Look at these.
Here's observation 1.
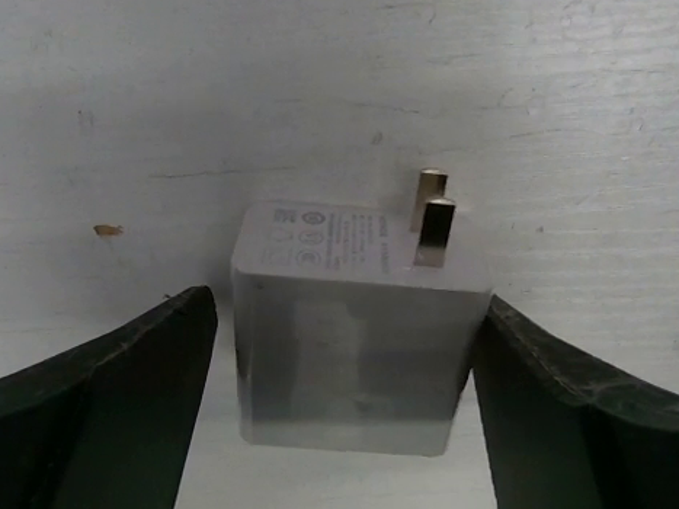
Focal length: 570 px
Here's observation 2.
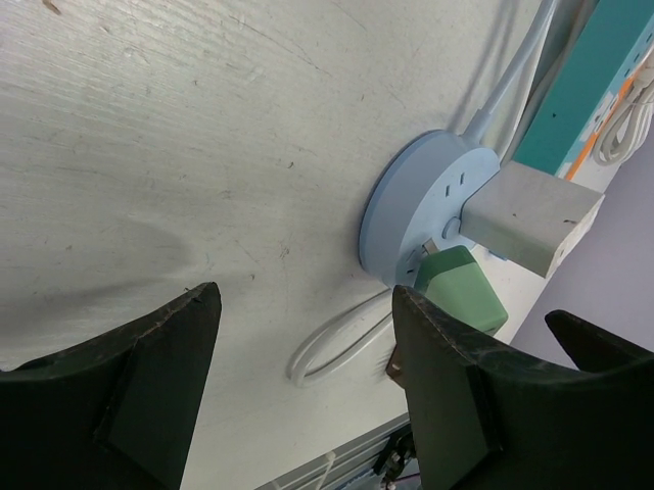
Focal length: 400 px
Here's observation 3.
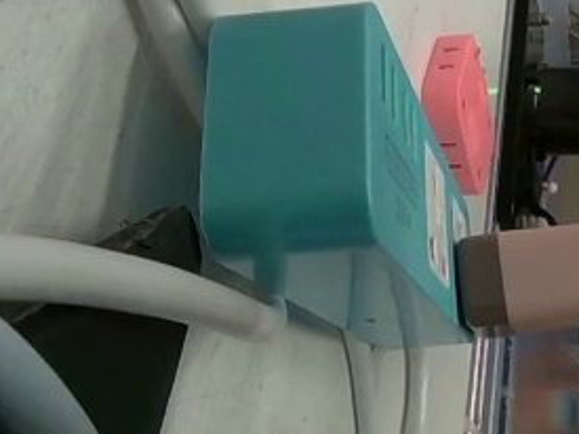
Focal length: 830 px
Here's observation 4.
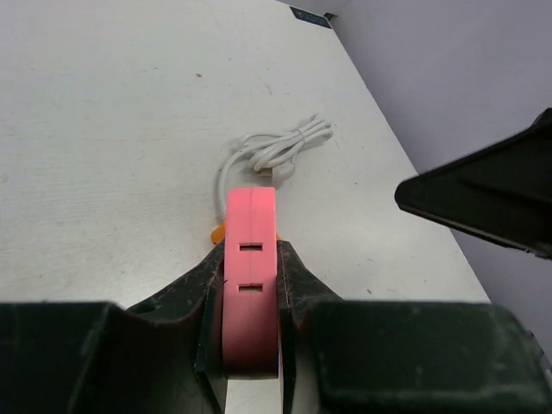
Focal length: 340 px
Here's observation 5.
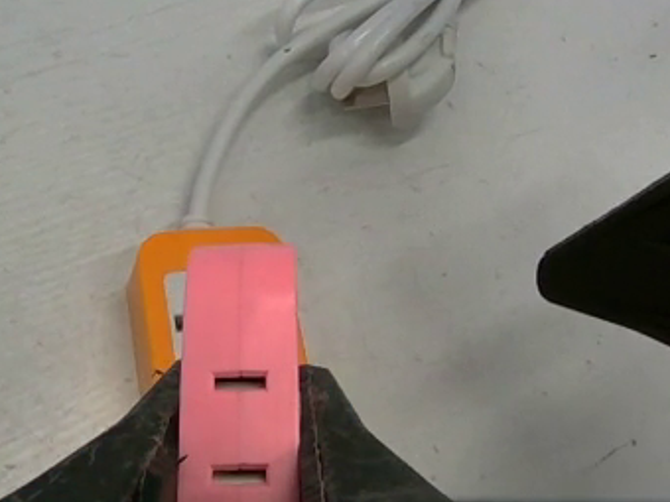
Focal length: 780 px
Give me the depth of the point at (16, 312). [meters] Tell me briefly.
Estimated at 0.248 meters.
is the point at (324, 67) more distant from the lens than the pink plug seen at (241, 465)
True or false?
True
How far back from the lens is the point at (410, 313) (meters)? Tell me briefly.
Roughly 0.297 meters from the viewpoint.
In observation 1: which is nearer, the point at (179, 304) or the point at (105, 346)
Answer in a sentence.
The point at (105, 346) is in front.
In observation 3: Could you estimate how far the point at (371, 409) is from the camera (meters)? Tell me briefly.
About 0.277 meters from the camera.
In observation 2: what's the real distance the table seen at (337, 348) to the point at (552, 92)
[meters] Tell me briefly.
Roughly 0.226 meters.
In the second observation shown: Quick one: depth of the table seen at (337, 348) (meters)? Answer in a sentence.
The table seen at (337, 348) sits about 0.284 meters away.
